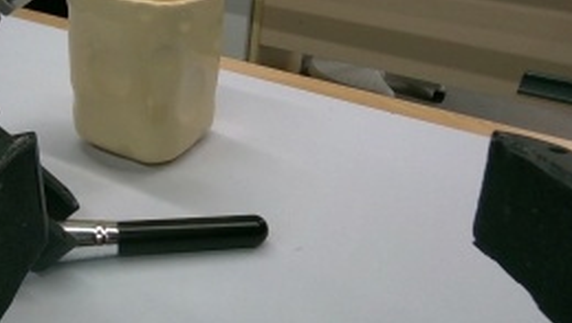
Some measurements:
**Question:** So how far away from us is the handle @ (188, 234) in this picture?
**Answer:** About 24.1 cm.

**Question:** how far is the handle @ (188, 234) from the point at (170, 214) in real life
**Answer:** About 3.5 cm.

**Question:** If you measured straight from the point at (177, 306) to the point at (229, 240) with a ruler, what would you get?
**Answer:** About 4.6 cm.

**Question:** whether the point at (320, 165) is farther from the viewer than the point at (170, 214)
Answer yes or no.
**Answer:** Yes.

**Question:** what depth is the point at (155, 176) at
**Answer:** About 30.2 cm.

